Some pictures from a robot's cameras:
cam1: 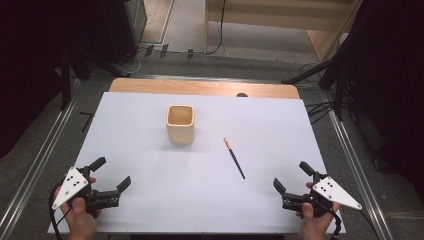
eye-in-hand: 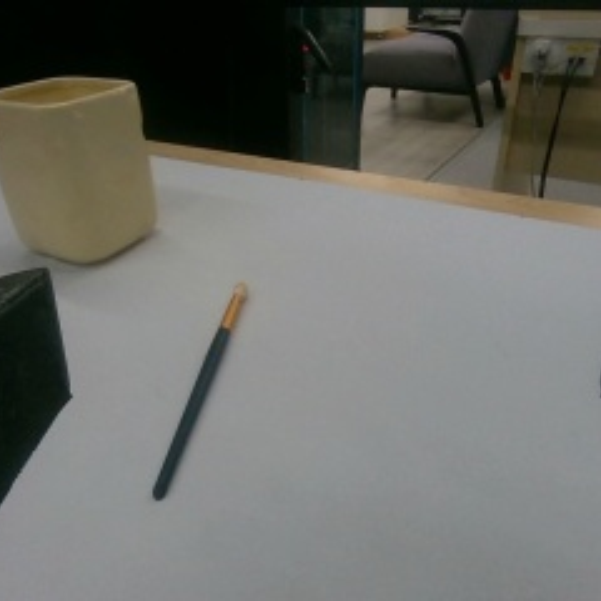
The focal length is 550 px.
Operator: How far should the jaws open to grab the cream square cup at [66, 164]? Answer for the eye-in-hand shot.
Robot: 3.9 in or so.
